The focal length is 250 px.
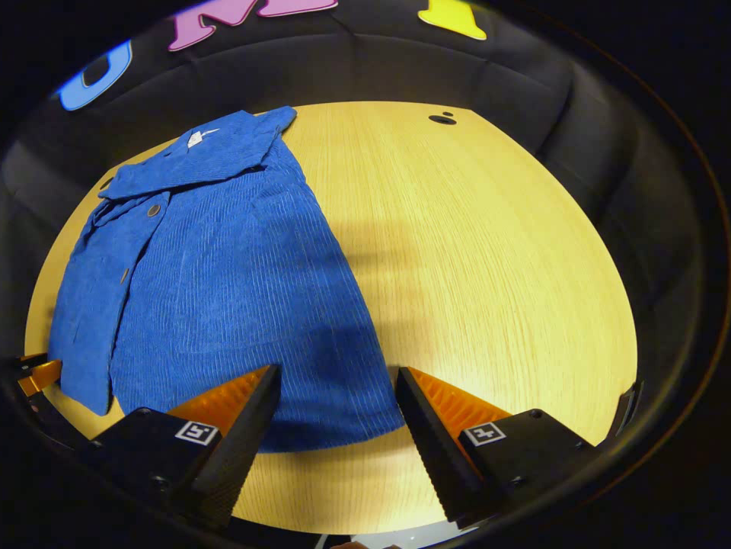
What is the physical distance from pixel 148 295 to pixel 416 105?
2.155 ft

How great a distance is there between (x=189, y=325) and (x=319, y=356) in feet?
0.371

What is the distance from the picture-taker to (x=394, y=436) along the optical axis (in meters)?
0.130

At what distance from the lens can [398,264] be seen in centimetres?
20.2

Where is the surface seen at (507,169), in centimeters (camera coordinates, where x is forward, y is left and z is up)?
(30.1, -22.7, 18.2)

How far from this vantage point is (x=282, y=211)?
0.225 m

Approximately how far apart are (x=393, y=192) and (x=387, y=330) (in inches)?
6.57

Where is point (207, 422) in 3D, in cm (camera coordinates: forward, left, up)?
(6.9, 6.4, -7.2)

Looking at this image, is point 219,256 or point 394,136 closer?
point 219,256

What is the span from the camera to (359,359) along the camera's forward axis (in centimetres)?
15.5

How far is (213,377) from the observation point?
13.8 centimetres

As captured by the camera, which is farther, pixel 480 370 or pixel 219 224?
pixel 219 224

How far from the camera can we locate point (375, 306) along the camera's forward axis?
7.15 inches

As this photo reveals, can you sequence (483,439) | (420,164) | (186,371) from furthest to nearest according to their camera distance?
(420,164) > (186,371) > (483,439)

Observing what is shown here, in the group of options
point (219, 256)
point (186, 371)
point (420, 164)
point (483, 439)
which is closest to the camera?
point (483, 439)

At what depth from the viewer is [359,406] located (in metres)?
0.137

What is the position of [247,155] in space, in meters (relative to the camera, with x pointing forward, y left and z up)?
(0.282, 0.161, 0.197)

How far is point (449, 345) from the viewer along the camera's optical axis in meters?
0.166

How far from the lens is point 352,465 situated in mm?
117

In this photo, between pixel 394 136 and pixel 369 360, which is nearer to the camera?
pixel 369 360

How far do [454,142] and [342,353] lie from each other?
1.297ft

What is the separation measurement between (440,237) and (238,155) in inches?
11.94

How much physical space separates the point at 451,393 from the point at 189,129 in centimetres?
78.6
